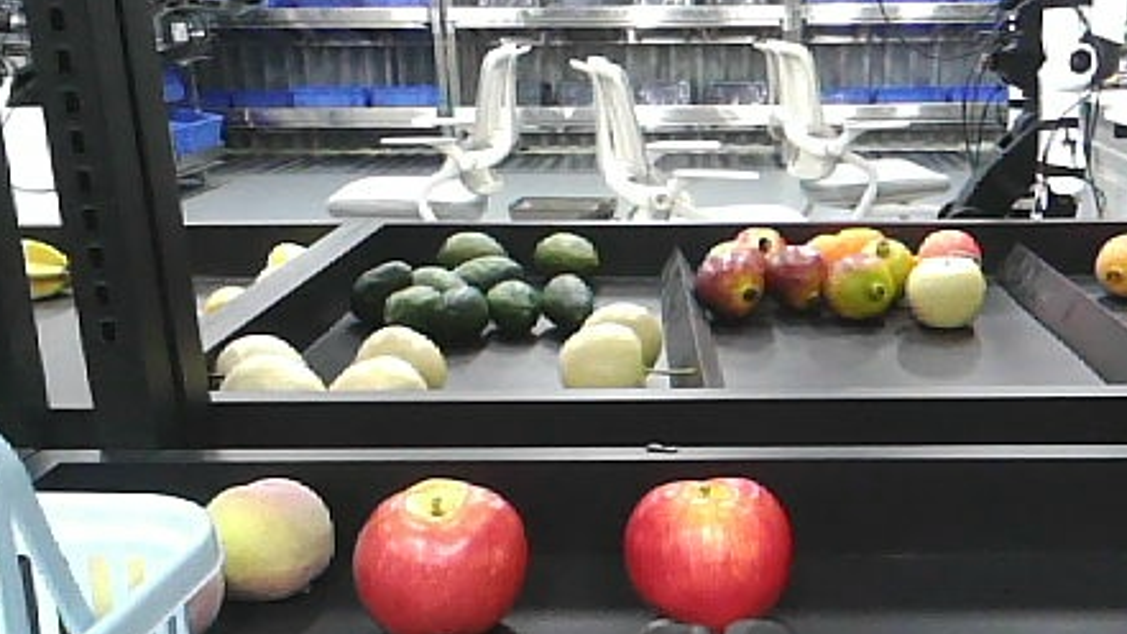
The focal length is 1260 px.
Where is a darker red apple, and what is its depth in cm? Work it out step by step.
Pixel: (443, 556)
Opposite edges: (353, 561), (527, 561)
Size in pixels = 527 − 353 = 174 px
Physical size ≈ 9.7 cm
Distance from the camera = focal length × physical size ÷ size in pixels = 1260 × 9.7 ÷ 174 = 70.2 cm
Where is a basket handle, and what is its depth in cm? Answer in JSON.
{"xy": [6, 494], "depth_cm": 39.4}
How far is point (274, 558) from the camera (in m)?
0.77
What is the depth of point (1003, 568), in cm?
83.1
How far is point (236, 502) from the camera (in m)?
0.78
